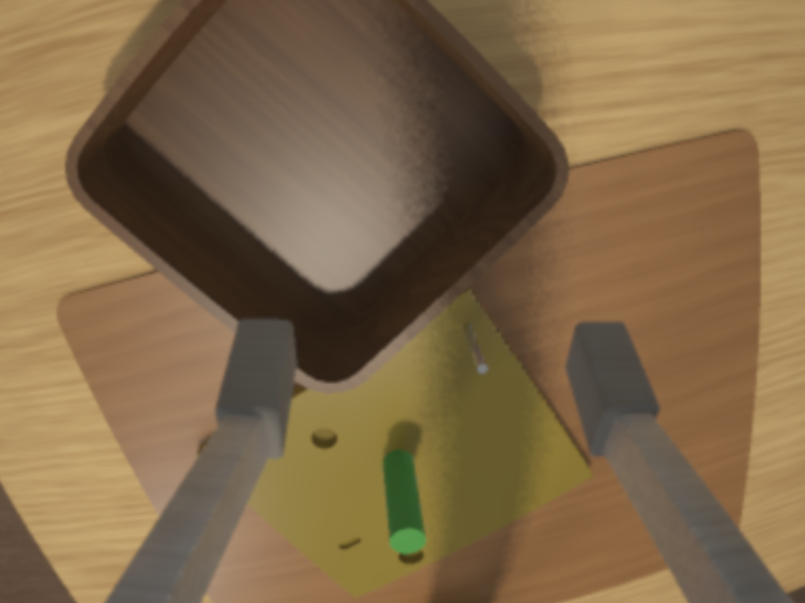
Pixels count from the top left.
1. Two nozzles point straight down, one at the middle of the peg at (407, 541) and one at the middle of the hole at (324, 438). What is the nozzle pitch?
4.2 cm.
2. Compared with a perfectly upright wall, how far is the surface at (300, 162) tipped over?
90 degrees.
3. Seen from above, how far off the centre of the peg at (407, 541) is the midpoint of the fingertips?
16.7 cm.
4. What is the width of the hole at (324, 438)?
1.4 cm.
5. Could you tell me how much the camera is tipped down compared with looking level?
64 degrees.
